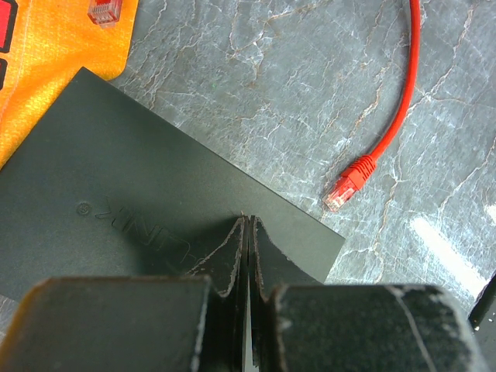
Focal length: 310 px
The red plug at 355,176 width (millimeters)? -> 14
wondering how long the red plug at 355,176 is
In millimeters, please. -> 44
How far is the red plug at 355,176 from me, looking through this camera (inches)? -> 7.7
